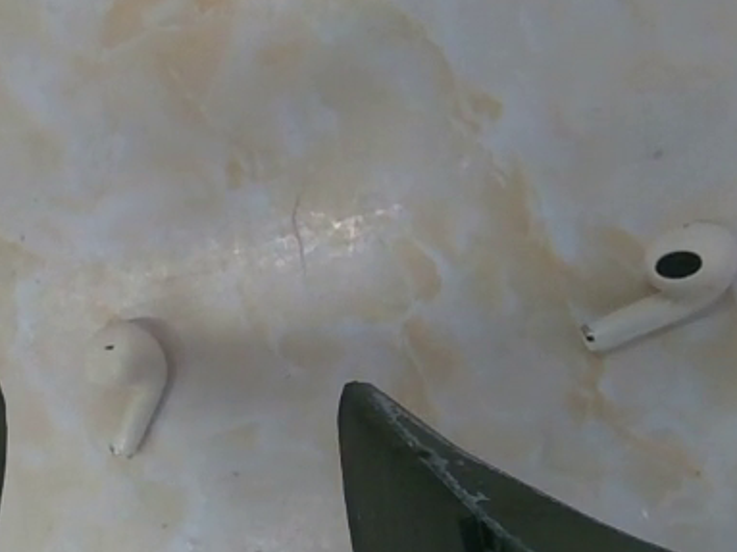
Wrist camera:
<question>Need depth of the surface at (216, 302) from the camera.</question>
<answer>186 mm.</answer>
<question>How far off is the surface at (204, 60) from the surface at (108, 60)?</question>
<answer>23 mm.</answer>
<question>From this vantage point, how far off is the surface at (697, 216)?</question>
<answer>176 mm.</answer>
